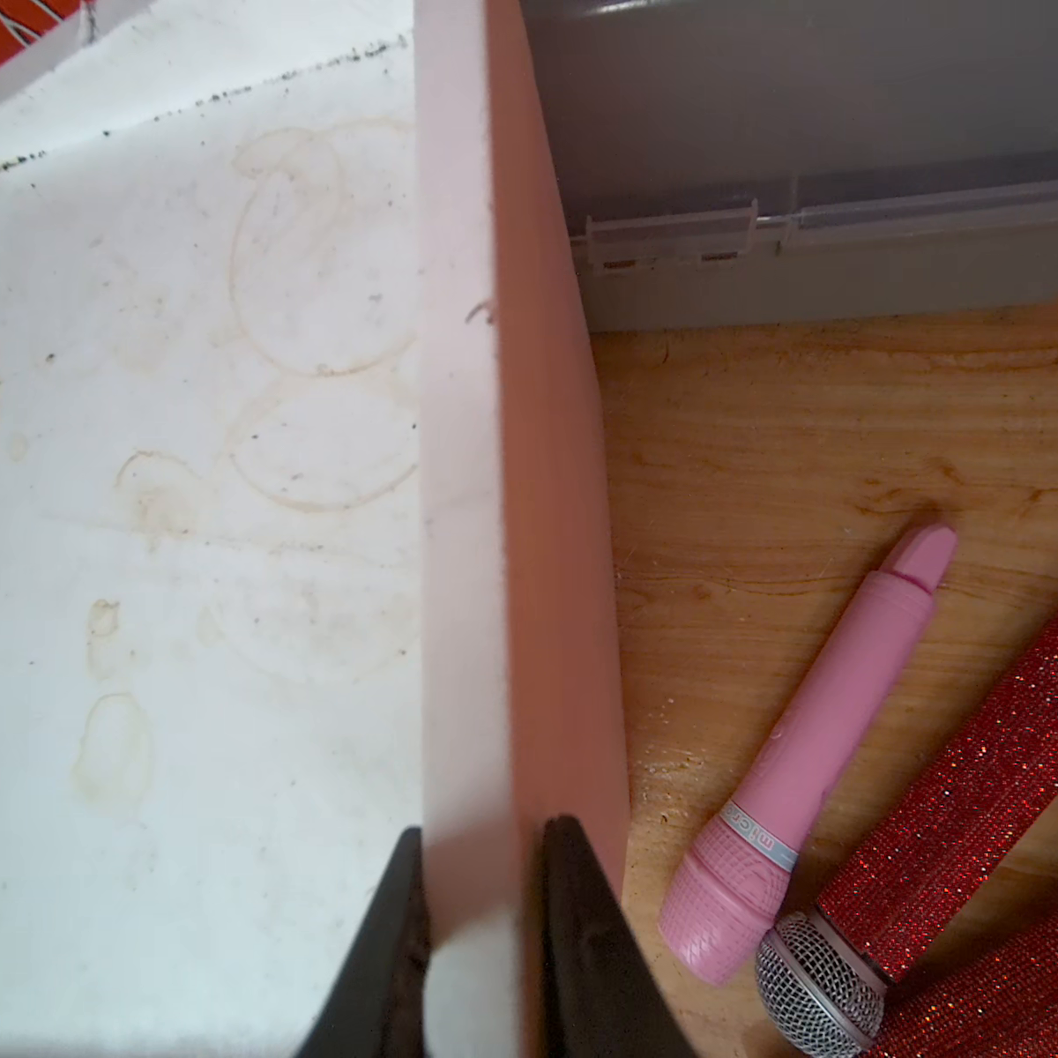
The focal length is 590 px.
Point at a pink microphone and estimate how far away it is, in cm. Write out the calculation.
Location: (727, 890)
Opposite edges: (688, 967), (914, 529)
Apparent span = sqrt((914 - 688)^2 + (967 - 529)^2) = 493 px
True span ≈ 22.9 cm
Depth = focal length * true span / apparent span = 590 * 22.9 / 493 = 27.4 cm
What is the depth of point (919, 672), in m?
0.304
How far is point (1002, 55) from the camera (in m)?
0.180
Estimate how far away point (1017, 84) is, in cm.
19.0
